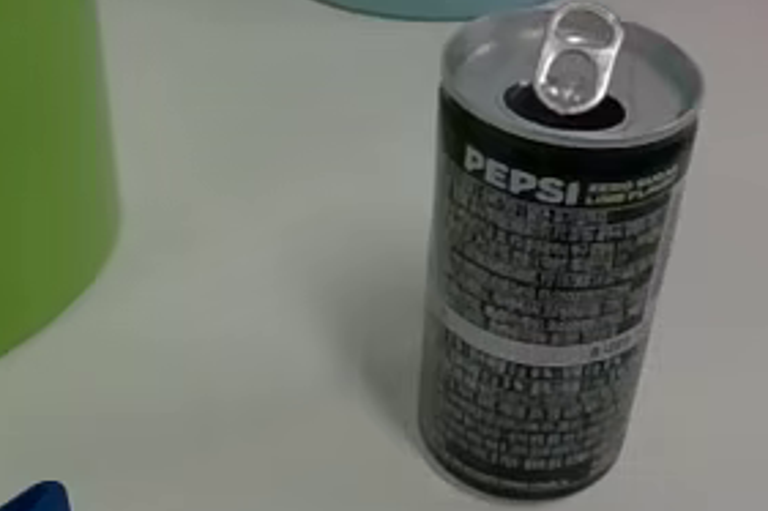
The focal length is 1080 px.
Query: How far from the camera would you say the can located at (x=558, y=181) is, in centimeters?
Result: Roughly 19.8 cm.
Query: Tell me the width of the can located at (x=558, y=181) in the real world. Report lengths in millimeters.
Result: Roughly 49 mm.
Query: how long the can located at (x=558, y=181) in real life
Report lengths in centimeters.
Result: Roughly 11.2 cm.
